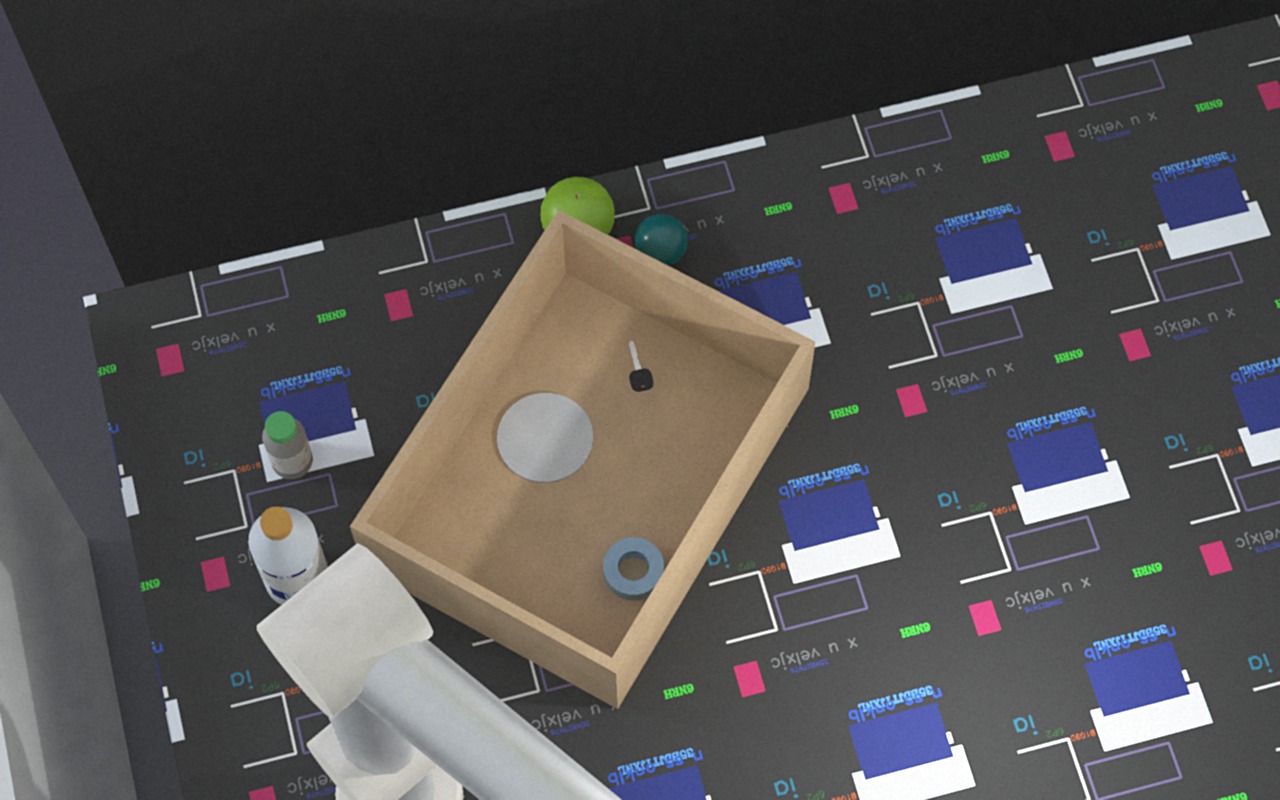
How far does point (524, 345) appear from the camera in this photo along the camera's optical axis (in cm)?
265.2

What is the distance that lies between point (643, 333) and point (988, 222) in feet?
1.30

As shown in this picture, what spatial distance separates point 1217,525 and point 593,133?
3.513ft

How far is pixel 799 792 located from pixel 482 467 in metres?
0.47

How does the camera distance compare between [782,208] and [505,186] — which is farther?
[505,186]

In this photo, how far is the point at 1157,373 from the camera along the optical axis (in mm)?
2641

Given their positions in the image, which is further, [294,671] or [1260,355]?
[1260,355]

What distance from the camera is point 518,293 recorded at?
100.57 inches

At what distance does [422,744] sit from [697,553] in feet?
1.97

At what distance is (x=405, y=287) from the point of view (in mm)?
2683

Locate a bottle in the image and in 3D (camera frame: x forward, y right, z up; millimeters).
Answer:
(287,446), at (2530, -355, -47)

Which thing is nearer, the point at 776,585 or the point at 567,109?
the point at 776,585

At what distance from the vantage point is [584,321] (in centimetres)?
266.3

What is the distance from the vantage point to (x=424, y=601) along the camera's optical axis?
8.342 feet

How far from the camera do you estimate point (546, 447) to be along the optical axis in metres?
2.60

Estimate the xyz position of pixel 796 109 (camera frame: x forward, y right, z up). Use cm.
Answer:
(336.3, 21.0, 38.9)

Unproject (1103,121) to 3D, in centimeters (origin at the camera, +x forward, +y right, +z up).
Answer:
(276.1, 51.0, 30.6)

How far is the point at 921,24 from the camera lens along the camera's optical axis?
3244 mm
